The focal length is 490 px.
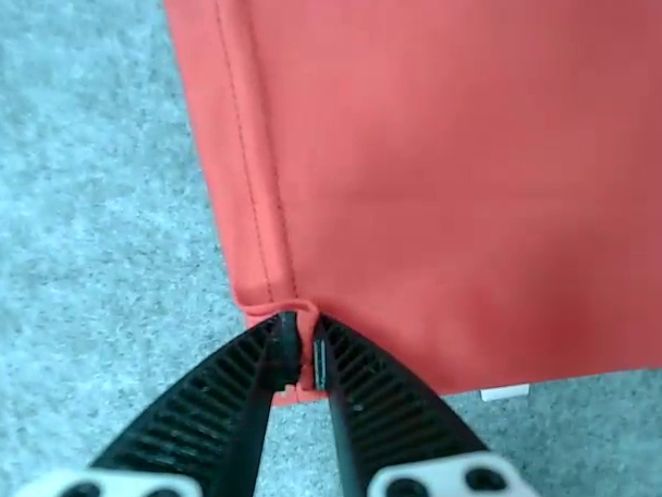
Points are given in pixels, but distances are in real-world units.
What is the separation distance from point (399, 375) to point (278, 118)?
6.9 cm

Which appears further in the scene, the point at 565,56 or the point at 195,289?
the point at 195,289

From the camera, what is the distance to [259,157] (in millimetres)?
127

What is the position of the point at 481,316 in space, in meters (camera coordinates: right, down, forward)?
(0.043, 0.019, 0.142)

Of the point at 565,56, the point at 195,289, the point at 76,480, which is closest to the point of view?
the point at 76,480

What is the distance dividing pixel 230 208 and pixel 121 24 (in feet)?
0.17

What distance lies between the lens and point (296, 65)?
12.2 cm

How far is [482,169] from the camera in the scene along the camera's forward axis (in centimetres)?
12.9

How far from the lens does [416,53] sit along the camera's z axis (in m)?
0.12

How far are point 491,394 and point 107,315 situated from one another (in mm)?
116

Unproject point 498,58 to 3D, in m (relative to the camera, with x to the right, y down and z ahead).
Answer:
(0.040, -0.046, 0.121)

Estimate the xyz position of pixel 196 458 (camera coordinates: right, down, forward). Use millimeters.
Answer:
(-22, 35, 82)

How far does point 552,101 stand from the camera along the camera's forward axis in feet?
0.41

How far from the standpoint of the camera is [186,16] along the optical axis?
4.68 inches

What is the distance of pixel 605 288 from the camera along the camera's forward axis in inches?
5.49

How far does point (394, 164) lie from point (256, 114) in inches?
1.47

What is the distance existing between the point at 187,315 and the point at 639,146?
13.0cm

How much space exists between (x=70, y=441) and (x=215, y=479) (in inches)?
4.22

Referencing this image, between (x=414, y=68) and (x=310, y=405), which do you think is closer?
(x=414, y=68)

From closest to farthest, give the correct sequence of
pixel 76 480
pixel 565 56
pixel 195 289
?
pixel 76 480, pixel 565 56, pixel 195 289

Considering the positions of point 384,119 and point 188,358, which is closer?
point 384,119

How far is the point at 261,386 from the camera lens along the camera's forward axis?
10.6cm

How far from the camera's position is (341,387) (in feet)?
0.33
